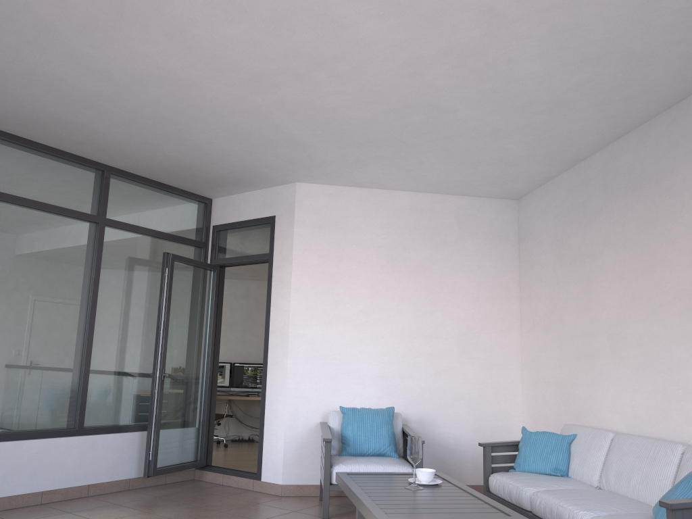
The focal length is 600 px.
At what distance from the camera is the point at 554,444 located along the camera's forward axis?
444cm

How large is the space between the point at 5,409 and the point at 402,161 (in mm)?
3743

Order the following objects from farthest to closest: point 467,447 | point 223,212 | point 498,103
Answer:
point 223,212 > point 467,447 > point 498,103

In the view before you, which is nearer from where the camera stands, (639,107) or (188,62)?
(188,62)

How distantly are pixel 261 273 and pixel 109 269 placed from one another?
4.23 m

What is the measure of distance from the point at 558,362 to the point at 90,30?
4332mm

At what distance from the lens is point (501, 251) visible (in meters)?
6.06

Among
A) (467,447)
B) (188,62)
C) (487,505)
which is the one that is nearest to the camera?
(487,505)

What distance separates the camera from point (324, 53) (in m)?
3.44

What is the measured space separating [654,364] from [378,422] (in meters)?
2.21

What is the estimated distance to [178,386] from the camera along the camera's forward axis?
5688mm

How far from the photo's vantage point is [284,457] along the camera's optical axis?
5373 mm

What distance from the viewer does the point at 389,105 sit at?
4.08 metres

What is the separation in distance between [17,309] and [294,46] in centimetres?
314

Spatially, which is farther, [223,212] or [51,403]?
[223,212]

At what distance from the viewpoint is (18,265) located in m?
4.80

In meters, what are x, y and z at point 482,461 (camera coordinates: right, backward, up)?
(1.29, -5.66, -1.91)

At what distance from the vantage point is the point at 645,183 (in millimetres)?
4187

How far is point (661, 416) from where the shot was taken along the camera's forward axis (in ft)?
12.8

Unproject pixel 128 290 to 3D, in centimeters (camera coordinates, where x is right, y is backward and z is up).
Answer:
(-203, -561, -29)

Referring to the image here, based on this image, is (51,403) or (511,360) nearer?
(51,403)

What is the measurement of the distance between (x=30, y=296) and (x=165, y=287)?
1.13 metres

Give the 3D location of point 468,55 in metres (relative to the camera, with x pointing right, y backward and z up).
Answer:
(0.70, -3.40, 1.16)
